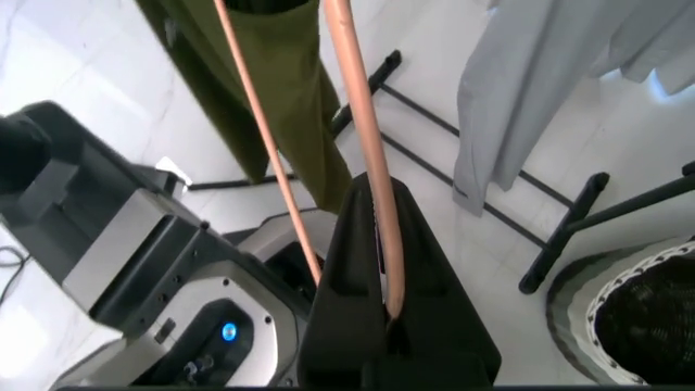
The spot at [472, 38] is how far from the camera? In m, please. 1.181 m
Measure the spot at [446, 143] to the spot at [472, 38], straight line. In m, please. 0.400 m
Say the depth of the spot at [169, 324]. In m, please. 0.367 m
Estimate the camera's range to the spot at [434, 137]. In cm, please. 110.0 cm
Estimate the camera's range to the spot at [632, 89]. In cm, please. 105.9 cm
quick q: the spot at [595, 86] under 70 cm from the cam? no
